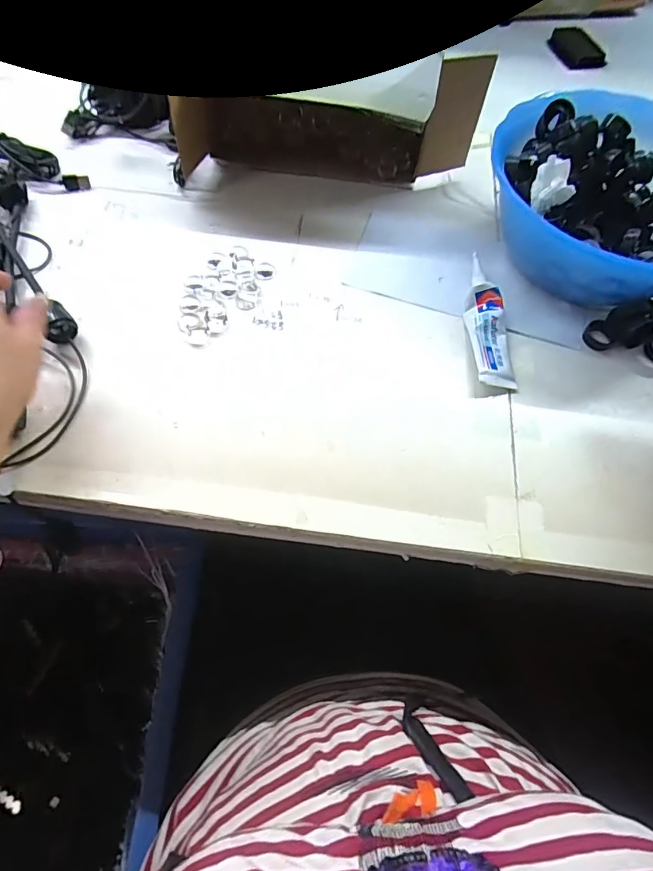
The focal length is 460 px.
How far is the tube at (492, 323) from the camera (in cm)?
43.2
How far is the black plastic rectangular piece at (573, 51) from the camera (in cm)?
69.0
